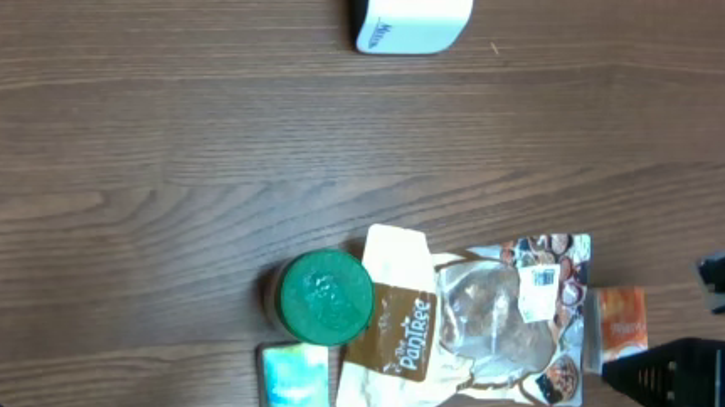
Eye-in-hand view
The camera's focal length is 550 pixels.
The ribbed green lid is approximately 2.5 inches in width.
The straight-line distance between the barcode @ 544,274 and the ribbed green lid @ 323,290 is 8.8 inches.
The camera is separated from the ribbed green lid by 14.5 inches.
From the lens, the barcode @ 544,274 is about 18.9 inches away.
